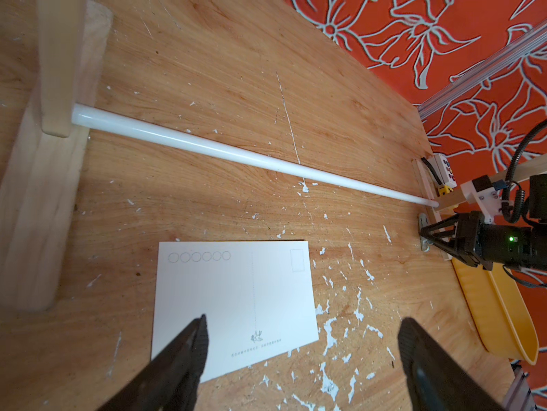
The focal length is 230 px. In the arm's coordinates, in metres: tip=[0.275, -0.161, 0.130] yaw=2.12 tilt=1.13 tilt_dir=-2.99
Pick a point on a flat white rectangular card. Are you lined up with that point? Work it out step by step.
Flat white rectangular card: at (234, 305)
Going straight down, the gripper lands at: (209, 333)
Error right in the picture ≈ 0.016 m
Error up in the picture ≈ 0.019 m
Picture right, in the arm's axes = (cos(yaw), sin(yaw)) = (cos(2.12), sin(2.12)) = (-0.522, 0.853)
Picture up, in the arm's axes = (-sin(yaw), cos(yaw)) = (-0.853, -0.522)
Move = error right * picture right + error up * picture up = 0.016 * (-0.522, 0.853) + 0.019 * (-0.853, -0.522) = (-0.025, 0.004) m
New position = tip + move = (0.275, -0.161) + (-0.025, 0.004) = (0.250, -0.157) m
Distance to move = sqrt((-0.025)^2 + 0.004^2) = 0.025 m
Lined up (within 0.02 m)? 0.025 >= 0.02, so no
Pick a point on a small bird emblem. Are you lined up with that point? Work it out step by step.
Small bird emblem: at (256, 335)
Going straight down, the gripper lands at: (209, 333)
Error right in the picture ≈ 0.039 m
Error up in the picture ≈ -0.001 m
Picture right, in the arm's axes = (cos(yaw), sin(yaw)) = (cos(2.12), sin(2.12)) = (-0.522, 0.853)
Picture up, in the arm's axes = (-sin(yaw), cos(yaw)) = (-0.853, -0.522)
Move = error right * picture right + error up * picture up = 0.039 * (-0.522, 0.853) + (-0.001) * (-0.853, -0.522) = (-0.020, 0.034) m
New position = tip + move = (0.275, -0.161) + (-0.020, 0.034) = (0.255, -0.127) m
Distance to move = sqrt((-0.020)^2 + 0.034^2) = 0.039 m
Lined up (within 0.02 m)? 0.039 >= 0.02, so no
